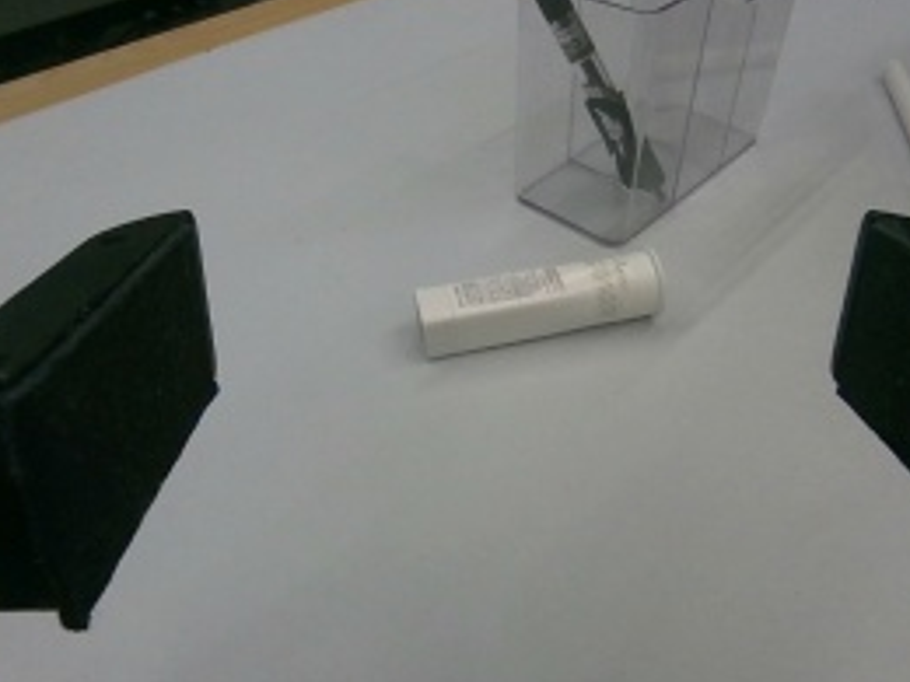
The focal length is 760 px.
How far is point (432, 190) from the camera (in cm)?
36.0
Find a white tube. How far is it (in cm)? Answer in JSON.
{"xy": [505, 309], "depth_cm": 26.7}
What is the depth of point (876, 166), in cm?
36.8
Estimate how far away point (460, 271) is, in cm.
31.4
